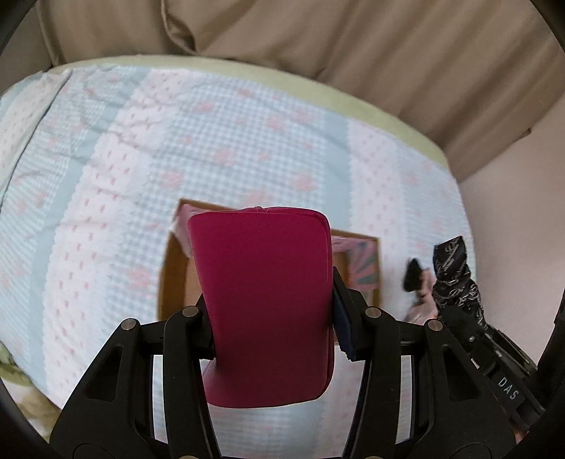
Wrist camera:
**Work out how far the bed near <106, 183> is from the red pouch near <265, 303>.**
My estimate is 41.0 centimeters.

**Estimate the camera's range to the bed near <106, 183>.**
I'd estimate 30.7 centimeters.

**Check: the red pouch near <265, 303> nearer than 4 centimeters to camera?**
no

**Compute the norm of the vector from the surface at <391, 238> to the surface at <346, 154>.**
The distance is about 21.9 centimeters.

